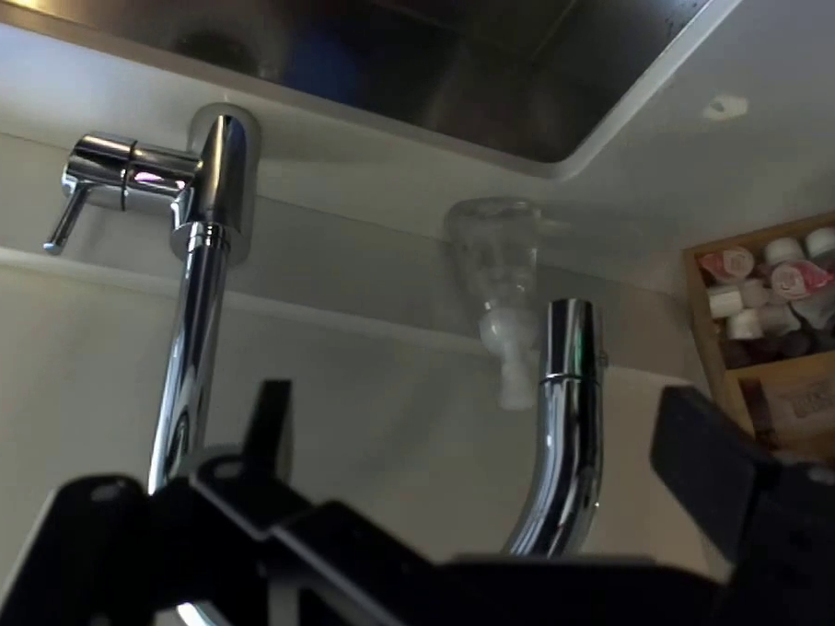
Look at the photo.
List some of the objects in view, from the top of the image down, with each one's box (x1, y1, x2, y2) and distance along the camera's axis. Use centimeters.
chrome knob: [42, 133, 198, 255], 43.7 cm
clear soap bottle: [445, 197, 540, 410], 56.7 cm
white coffee pod: [763, 238, 806, 267], 61.4 cm
white coffee pod: [739, 278, 771, 308], 62.6 cm
white coffee pod: [707, 284, 745, 319], 63.1 cm
chrome faucet: [506, 299, 606, 557], 27.9 cm
white coffee pod: [754, 304, 802, 336], 63.6 cm
white coffee pod: [726, 309, 764, 341], 63.5 cm

